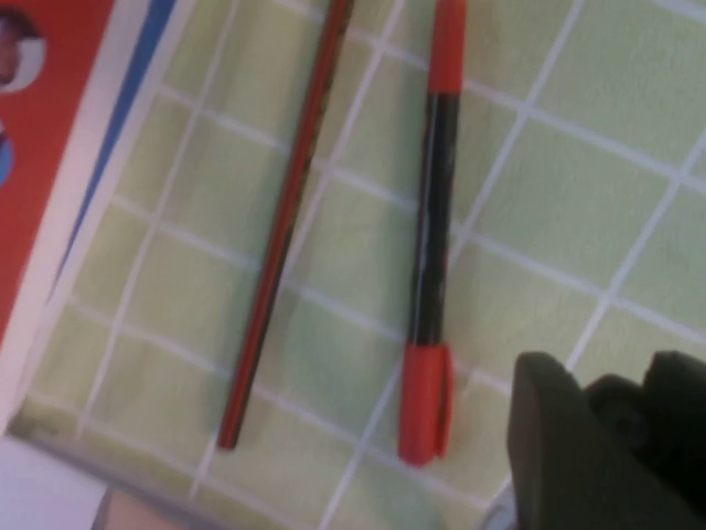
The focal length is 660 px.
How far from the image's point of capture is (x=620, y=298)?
204 millimetres

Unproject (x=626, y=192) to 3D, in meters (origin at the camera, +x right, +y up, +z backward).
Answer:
(0.083, 0.023, -0.198)

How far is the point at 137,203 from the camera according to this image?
229 millimetres

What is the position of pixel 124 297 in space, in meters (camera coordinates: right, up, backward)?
(-0.078, -0.009, -0.237)

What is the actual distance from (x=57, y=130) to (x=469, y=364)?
0.481 ft

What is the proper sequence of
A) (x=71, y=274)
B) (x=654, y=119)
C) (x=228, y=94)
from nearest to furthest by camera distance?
(x=654, y=119) → (x=228, y=94) → (x=71, y=274)

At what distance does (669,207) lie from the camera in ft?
0.644

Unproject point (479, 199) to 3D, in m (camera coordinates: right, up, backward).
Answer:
(0.042, 0.023, -0.207)

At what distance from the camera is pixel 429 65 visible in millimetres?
198

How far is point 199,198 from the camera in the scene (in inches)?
8.84

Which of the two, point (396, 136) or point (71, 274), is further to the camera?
point (71, 274)

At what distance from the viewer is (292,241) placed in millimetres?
221

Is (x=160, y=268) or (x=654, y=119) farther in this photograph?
(x=160, y=268)

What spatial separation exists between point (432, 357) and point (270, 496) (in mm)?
83

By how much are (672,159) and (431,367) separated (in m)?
0.093

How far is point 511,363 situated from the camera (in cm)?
21.4

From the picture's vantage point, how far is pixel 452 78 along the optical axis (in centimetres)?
19.6

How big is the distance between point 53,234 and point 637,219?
0.179 m

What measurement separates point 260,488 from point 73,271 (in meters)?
0.102

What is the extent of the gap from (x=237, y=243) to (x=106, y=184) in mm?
49

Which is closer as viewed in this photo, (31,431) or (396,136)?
(396,136)

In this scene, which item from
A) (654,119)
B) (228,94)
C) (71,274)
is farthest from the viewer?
(71,274)

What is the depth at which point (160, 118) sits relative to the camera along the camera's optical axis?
22.2 centimetres
